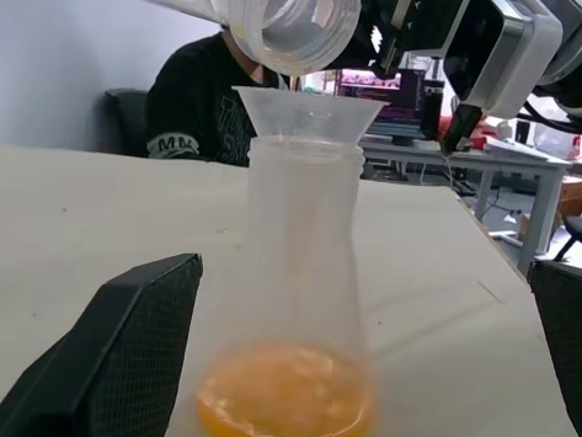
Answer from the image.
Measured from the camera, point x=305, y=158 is 16.0cm away.
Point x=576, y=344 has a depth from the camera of 7.8cm.
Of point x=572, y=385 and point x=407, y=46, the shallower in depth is point x=572, y=385.
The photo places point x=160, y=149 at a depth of 98.5cm.
